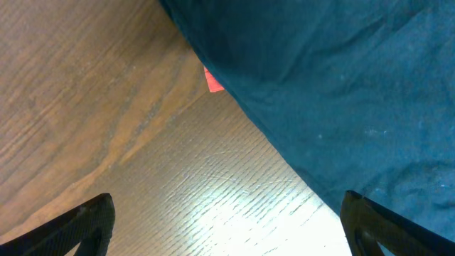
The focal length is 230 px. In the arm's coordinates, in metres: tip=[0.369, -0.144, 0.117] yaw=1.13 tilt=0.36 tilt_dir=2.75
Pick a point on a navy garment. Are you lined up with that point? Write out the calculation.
Navy garment: at (334, 67)
Where the gripper would land: (228, 154)
Error right in the picture ≈ 0.093 m
Error up in the picture ≈ 0.080 m
Picture right, in the arm's axes = (cos(yaw), sin(yaw)) = (cos(1.13), sin(1.13)) = (0.427, 0.904)
Picture up, in the arm's axes = (-sin(yaw), cos(yaw)) = (-0.904, 0.427)
Move = error right × picture right + error up × picture up = 0.093 × (0.427, 0.904) + 0.080 × (-0.904, 0.427) = (-0.033, 0.118) m
New position = tip + move = (0.369, -0.144) + (-0.033, 0.118) = (0.336, -0.026) m
Distance to move = √((-0.033)² + 0.118²) = 0.123 m
Lined up (within 0.02 m)? 0.123 ≥ 0.02, so no
